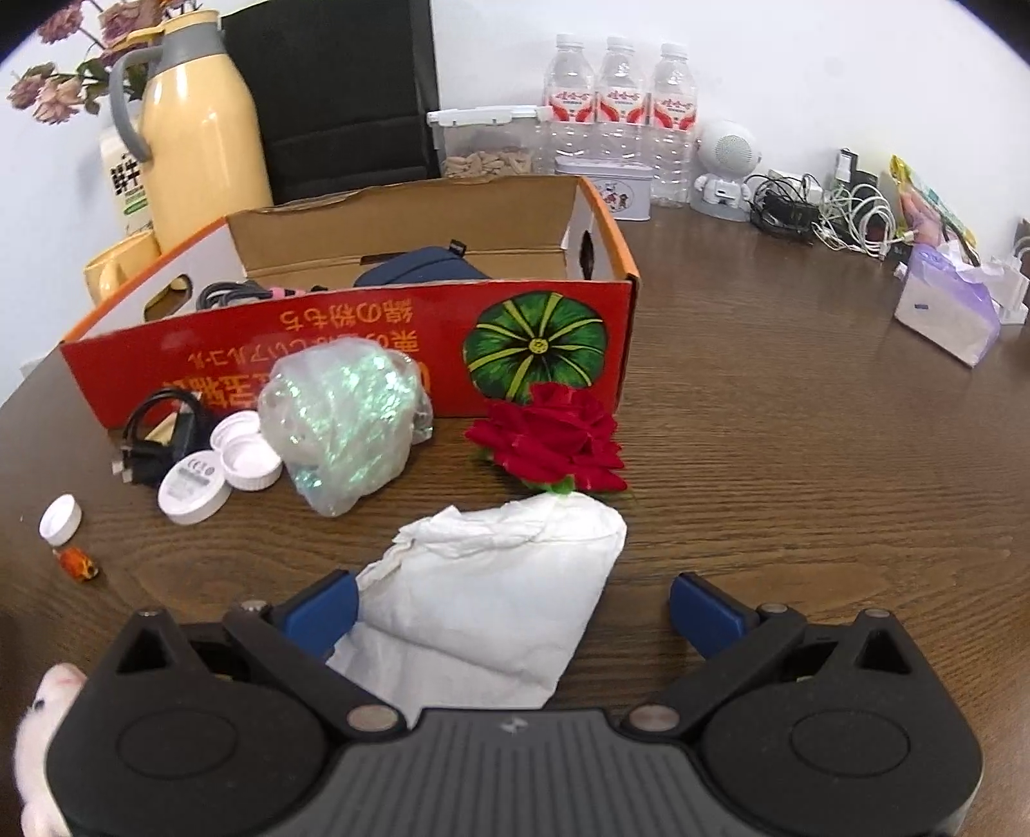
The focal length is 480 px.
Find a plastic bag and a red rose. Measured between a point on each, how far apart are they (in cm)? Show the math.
Plastic bag: at (345, 408), depth ≈ 15.7 cm
Red rose: at (552, 440), depth ≈ 16.9 cm
Offset across the image ≈ 7.2 cm
Depth offset = 16.9 - 15.7 = 1.2 cm
Total distance = √(offset across the image² + depth offset²) = √(7.2² + 1.2²) = 7.3 cm
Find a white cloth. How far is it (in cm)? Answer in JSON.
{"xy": [477, 606], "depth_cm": 12.7}
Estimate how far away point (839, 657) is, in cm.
6.4
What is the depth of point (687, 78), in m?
0.42
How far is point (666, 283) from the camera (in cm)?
34.5
